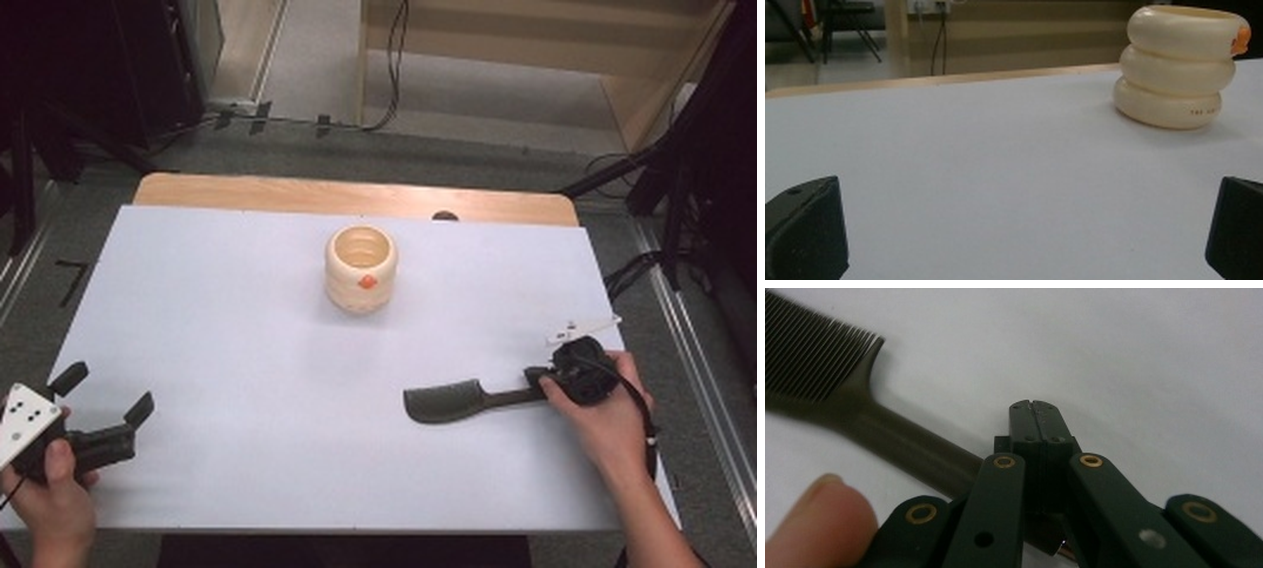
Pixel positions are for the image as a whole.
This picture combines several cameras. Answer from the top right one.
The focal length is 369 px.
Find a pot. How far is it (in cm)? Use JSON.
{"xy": [1177, 63], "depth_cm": 32.2}
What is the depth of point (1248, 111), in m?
0.411
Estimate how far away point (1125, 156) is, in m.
0.303
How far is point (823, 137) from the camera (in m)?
0.309
